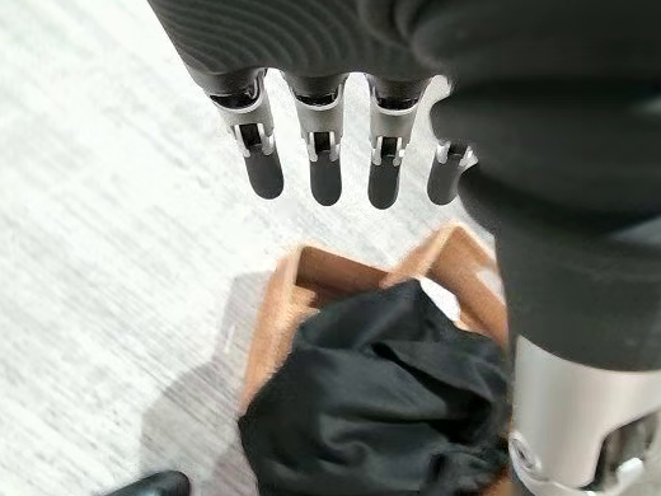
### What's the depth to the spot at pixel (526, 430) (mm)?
73 mm

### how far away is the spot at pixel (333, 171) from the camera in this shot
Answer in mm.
176 mm

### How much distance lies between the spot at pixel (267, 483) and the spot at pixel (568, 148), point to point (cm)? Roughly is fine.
41 cm

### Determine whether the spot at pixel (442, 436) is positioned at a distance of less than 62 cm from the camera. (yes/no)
yes

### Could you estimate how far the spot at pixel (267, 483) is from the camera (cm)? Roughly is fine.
37 cm

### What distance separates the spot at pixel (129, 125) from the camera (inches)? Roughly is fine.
27 in

